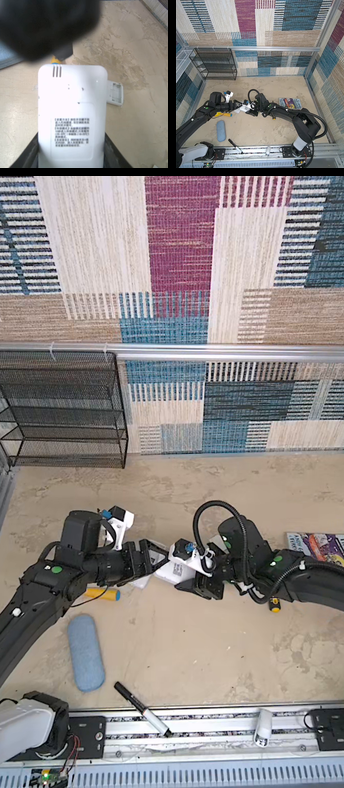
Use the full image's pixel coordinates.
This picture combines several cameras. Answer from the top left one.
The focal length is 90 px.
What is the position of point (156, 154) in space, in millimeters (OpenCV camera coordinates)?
(146, 135, 219)

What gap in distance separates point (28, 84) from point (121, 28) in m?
0.387

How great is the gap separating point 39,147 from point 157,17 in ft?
2.071

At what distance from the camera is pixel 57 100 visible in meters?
0.066

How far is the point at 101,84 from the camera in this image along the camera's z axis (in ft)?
0.236

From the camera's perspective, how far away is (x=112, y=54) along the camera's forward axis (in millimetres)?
319

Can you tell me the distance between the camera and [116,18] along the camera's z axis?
0.413 metres

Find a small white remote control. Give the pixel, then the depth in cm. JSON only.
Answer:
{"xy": [71, 110], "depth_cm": 6.7}

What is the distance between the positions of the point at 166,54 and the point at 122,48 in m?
0.159

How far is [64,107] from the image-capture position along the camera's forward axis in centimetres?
6.7

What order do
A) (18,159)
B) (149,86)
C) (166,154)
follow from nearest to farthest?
(18,159) → (166,154) → (149,86)

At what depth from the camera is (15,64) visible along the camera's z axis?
0.765ft

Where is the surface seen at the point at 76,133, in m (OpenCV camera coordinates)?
(-0.006, 0.034, 0.068)

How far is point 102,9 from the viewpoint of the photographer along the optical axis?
1.368ft

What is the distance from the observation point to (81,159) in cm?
7.0

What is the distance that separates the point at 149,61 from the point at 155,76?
51 millimetres

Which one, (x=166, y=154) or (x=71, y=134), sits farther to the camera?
(x=166, y=154)

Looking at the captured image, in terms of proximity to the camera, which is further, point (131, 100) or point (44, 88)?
point (131, 100)
